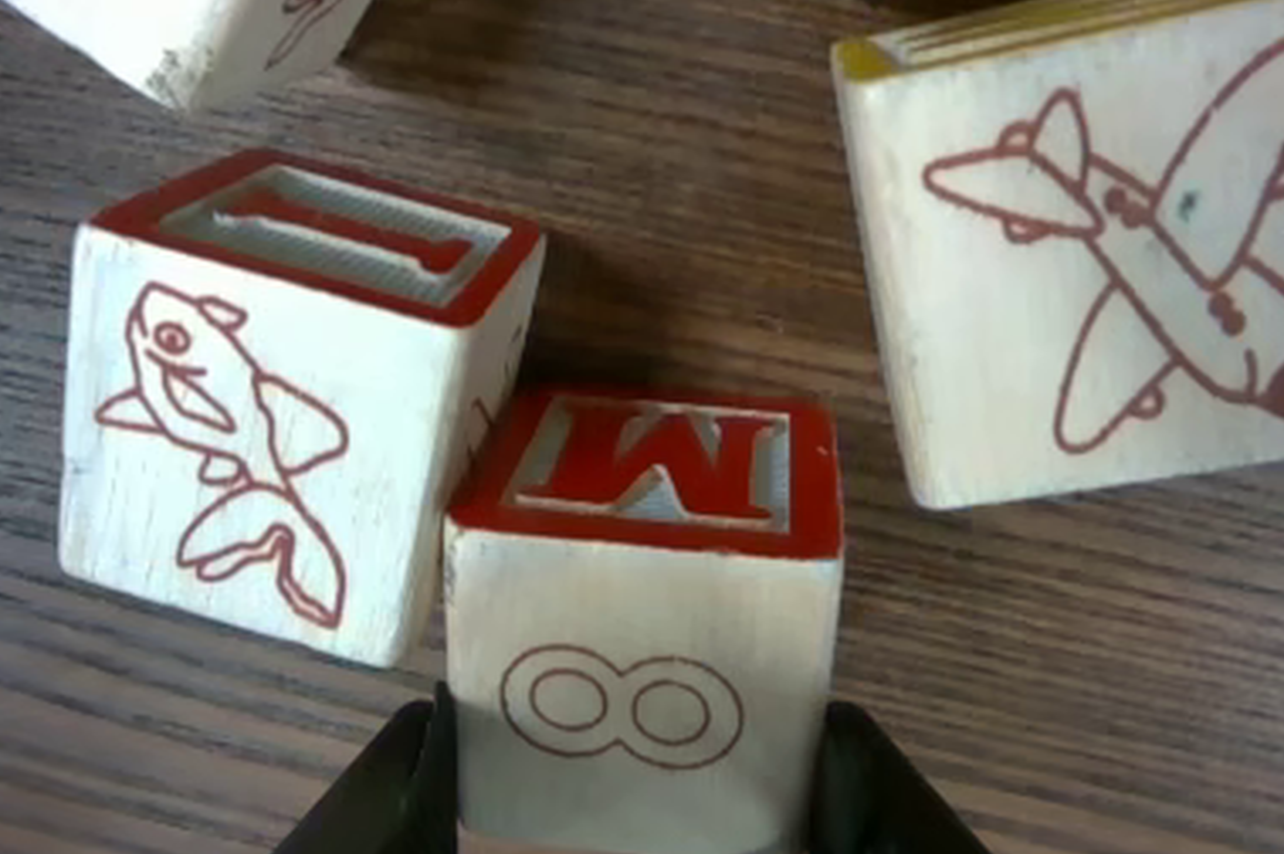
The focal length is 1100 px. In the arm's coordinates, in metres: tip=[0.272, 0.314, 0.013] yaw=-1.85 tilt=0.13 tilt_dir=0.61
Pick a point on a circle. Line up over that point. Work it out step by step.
Circle: pixel (682, 709)
Where the gripper would land: (634, 756)
Error right in the picture ≈ 0.004 m
Error up in the picture ≈ 0.012 m
Picture right, in the arm's axes = (cos(yaw), sin(yaw)) = (cos(-1.85), sin(-1.85)) = (-0.276, -0.961)
Picture up, in the arm's axes = (-sin(yaw), cos(yaw)) = (0.961, -0.276)
Move = error right × picture right + error up × picture up = 0.004 × (-0.276, -0.961) + 0.012 × (0.961, -0.276) = (0.010, -0.007) m
New position = tip + move = (0.272, 0.314) + (0.010, -0.007) = (0.282, 0.307) m
Distance to move = √(0.010² + (-0.007)²) = 0.012 m
Lined up to begin with (within 0.02 m)? 0.012 < 0.02, so yes
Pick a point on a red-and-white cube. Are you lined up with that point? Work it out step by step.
Red-and-white cube: pixel (642, 530)
Where the gripper would land: (634, 756)
Error right in the picture ≈ 0.001 m
Error up in the picture ≈ 0.025 m
Picture right, in the arm's axes = (cos(yaw), sin(yaw)) = (cos(-1.85), sin(-1.85)) = (-0.276, -0.961)
Picture up, in the arm's axes = (-sin(yaw), cos(yaw)) = (0.961, -0.276)
Move = error right × picture right + error up × picture up = 0.001 × (-0.276, -0.961) + 0.025 × (0.961, -0.276) = (0.024, -0.008) m
New position = tip + move = (0.272, 0.314) + (0.024, -0.008) = (0.296, 0.306) m
Distance to move = √(0.024² + (-0.008)²) = 0.025 m
Lined up (within 0.02 m)? 0.025 ≥ 0.02, so no
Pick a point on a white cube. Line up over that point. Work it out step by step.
White cube: pixel (303, 299)
Where the gripper would land: (634, 756)
Error right in the picture ≈ -0.023 m
Error up in the picture ≈ 0.042 m
Picture right, in the arm's axes = (cos(yaw), sin(yaw)) = (cos(-1.85), sin(-1.85)) = (-0.276, -0.961)
Picture up, in the arm's axes = (-sin(yaw), cos(yaw)) = (0.961, -0.276)
Move = error right × picture right + error up × picture up = -0.023 × (-0.276, -0.961) + 0.042 × (0.961, -0.276) = (0.047, 0.011) m
New position = tip + move = (0.272, 0.314) + (0.047, 0.011) = (0.319, 0.325) m
Distance to move = √(0.047² + 0.011²) = 0.048 m
Lined up to begin with (within 0.02 m)? 0.048 ≥ 0.02, so no
